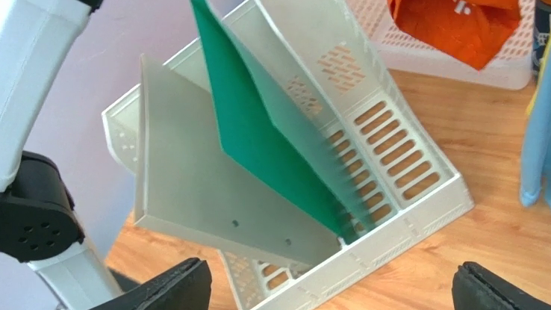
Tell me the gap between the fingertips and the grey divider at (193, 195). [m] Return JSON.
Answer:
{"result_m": 0.386}
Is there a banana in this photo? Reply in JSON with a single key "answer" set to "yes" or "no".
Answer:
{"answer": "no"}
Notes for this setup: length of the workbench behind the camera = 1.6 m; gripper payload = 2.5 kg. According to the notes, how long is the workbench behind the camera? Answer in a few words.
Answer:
1.6 m
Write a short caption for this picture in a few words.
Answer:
Green and grey folders in a white holder
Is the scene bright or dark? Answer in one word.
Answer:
Bright
